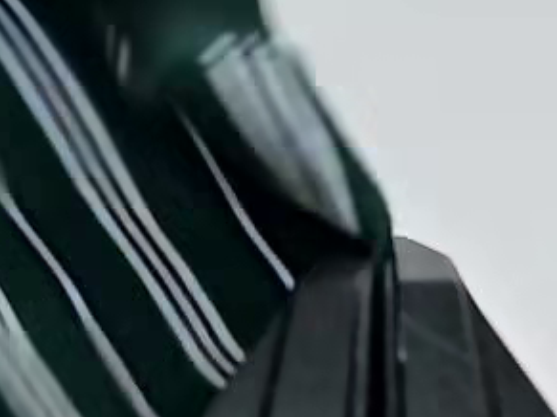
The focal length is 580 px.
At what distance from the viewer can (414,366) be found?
6.3cm

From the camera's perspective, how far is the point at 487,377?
6.1 cm

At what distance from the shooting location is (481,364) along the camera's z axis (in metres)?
0.06

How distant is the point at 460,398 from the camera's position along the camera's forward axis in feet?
0.20

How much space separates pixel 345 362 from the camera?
6.6 centimetres

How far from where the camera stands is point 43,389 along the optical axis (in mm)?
146
